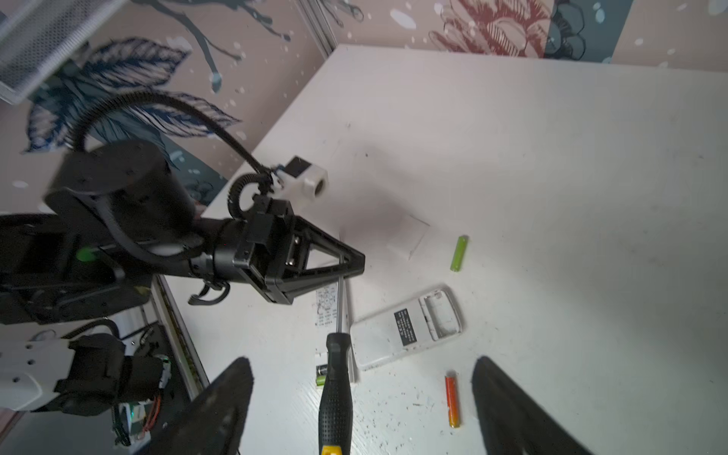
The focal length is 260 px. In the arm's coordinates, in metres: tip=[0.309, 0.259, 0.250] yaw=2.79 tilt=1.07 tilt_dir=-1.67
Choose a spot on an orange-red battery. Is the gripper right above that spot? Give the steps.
Orange-red battery: pixel (452, 400)
Spot straight below the gripper: (449, 382)
Gap right in the picture ≈ 0.000 m
Gap up in the picture ≈ -0.016 m
Picture right, in the arm's axes = (cos(yaw), sin(yaw)) = (cos(2.79), sin(2.79)) = (-0.939, 0.344)
Picture up, in the arm's axes = (-sin(yaw), cos(yaw)) = (-0.344, -0.939)
Move = gap right × picture right + gap up × picture up = 0.000 × (-0.939, 0.344) + (-0.016) × (-0.344, -0.939) = (0.006, 0.015) m
Target = tip + move = (0.309, 0.259) + (0.006, 0.015) = (0.315, 0.274) m
Length of the move = √(0.006² + 0.015²) = 0.016 m
Lined up (within 0.02 m)? 0.016 < 0.02, so yes
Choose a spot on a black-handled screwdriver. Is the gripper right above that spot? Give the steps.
Black-handled screwdriver: pixel (336, 393)
Spot straight below the gripper: (449, 382)
Gap right in the picture ≈ -0.063 m
Gap up in the picture ≈ -0.008 m
Picture right, in the arm's axes = (cos(yaw), sin(yaw)) = (cos(2.79), sin(2.79)) = (-0.939, 0.344)
Picture up, in the arm's axes = (-sin(yaw), cos(yaw)) = (-0.344, -0.939)
Move = gap right × picture right + gap up × picture up = -0.063 × (-0.939, 0.344) + (-0.008) × (-0.344, -0.939) = (0.062, -0.014) m
Target = tip + move = (0.309, 0.259) + (0.062, -0.014) = (0.371, 0.245) m
Length of the move = √(0.062² + (-0.014)²) = 0.064 m
Lined up (within 0.02 m)? 0.064 ≥ 0.02, so no
